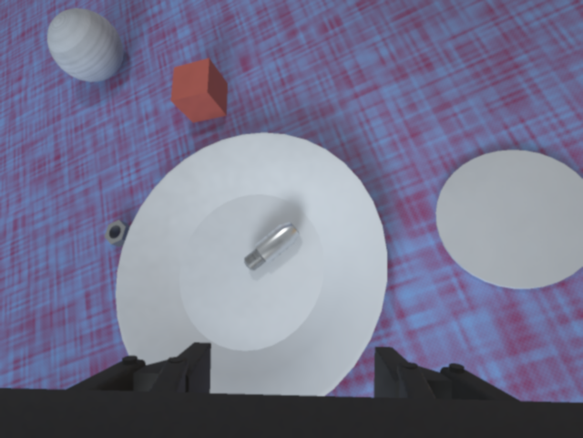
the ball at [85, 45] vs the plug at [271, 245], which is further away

The ball is deeper.

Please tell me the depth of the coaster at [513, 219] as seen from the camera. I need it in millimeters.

Its depth is about 234mm.

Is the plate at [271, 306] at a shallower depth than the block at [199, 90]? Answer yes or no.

yes

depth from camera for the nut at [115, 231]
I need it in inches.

I'd say 12.9in.

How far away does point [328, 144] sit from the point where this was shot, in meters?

It's roughly 0.294m from the lens.

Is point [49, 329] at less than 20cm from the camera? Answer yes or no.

no

